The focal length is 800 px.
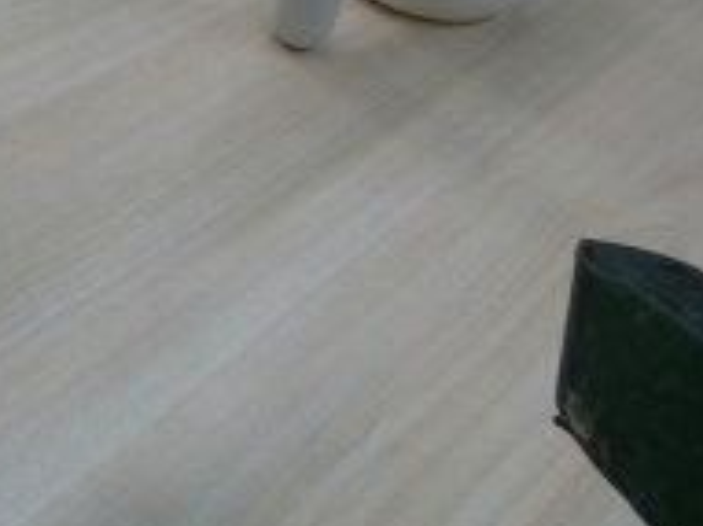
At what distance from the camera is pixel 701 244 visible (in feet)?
0.76

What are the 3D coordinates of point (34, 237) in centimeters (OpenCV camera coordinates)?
(-6.9, -0.6, 16.6)

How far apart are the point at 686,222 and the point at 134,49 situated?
157 mm

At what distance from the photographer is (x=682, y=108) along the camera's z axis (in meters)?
0.27

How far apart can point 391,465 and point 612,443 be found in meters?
0.07

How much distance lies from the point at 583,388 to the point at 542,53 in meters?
0.19

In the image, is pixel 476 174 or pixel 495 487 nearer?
pixel 495 487

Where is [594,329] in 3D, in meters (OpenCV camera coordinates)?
(0.026, 0.007, 0.095)

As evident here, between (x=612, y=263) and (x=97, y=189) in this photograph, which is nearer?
(x=612, y=263)

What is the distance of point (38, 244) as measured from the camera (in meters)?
0.17

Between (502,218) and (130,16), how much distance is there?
0.12m

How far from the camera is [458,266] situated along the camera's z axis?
0.20 meters

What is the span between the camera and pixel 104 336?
15.7 centimetres

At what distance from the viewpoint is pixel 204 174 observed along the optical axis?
19.2cm

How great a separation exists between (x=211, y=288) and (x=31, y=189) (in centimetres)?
4.8

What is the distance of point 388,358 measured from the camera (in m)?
0.18

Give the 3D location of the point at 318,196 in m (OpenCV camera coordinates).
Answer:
(-0.009, -0.016, 0.199)

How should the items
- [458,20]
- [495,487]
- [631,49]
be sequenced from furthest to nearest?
[631,49], [458,20], [495,487]

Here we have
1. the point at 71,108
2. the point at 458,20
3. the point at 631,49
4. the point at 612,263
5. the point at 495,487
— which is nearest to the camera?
the point at 612,263

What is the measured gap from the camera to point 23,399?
0.14m

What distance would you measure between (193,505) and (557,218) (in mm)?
124

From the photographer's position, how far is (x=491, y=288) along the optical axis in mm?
198

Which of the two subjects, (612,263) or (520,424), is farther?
(520,424)
